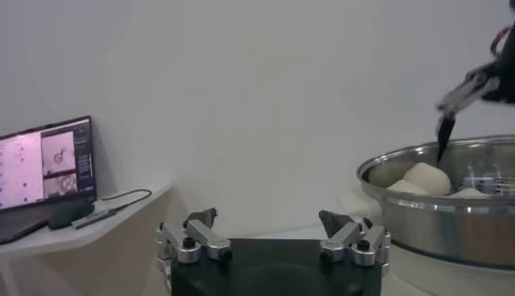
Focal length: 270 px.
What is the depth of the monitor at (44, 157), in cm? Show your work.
Physical size ≈ 24.1 cm
Endpoints: (40, 127), (50, 201)
Size in the image = √((50 − 40)² + (201 − 127)²) = 75 px
Distance = focal length × physical size / size in the image = 270 × 24.1 / 75 = 86.8 cm
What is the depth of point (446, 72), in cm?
64.8
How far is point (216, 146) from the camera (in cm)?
77.2
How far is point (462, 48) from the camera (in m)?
0.636
